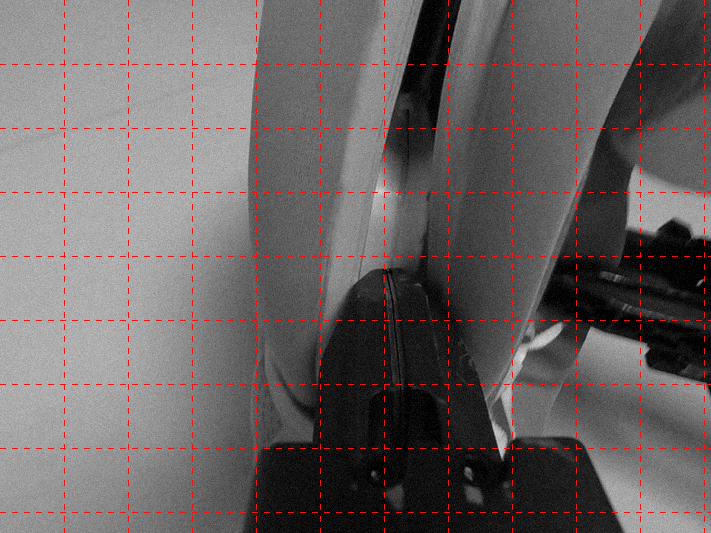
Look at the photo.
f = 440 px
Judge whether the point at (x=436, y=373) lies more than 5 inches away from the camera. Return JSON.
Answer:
{"answer": false}
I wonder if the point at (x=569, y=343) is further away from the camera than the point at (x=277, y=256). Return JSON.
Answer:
{"answer": true}
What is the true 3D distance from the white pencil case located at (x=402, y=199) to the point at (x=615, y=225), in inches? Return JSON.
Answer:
{"answer_in": 3.8}
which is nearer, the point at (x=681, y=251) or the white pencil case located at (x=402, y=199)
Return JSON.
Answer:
{"answer": "white pencil case located at (x=402, y=199)"}
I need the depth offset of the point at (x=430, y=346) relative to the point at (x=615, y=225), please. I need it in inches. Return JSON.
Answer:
{"answer_in": -3.1}
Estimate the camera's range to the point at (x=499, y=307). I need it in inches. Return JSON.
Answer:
{"answer_in": 3.7}
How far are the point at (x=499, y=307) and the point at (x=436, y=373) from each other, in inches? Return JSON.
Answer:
{"answer_in": 0.9}
